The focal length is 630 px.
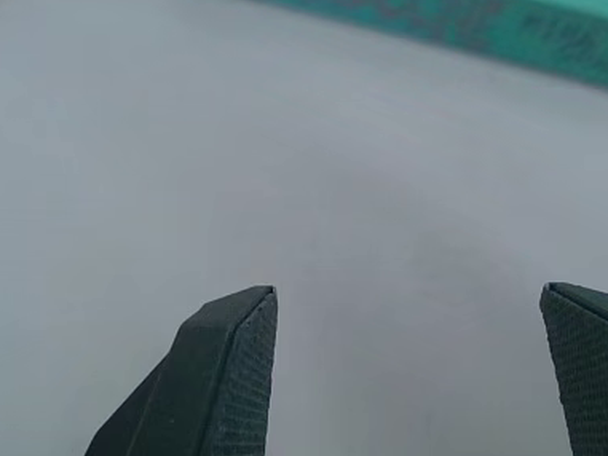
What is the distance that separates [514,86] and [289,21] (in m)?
0.093

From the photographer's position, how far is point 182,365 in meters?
0.072

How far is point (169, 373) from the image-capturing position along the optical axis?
0.071 meters

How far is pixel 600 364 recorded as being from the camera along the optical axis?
0.077 m

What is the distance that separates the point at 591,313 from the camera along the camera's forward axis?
0.264 feet

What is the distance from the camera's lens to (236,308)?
0.278 feet

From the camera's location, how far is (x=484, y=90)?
0.792 ft

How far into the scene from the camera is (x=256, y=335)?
85mm

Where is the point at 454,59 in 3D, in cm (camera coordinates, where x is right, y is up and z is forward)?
(6.0, 6.7, 25.1)

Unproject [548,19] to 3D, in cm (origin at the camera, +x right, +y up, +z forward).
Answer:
(9.2, 7.9, 23.5)

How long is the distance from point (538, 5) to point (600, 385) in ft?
0.636

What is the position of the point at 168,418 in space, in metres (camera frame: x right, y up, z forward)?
(-0.014, -0.020, 0.066)

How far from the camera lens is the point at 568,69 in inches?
9.71

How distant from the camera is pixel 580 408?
83 millimetres

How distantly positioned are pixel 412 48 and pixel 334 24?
0.033 meters
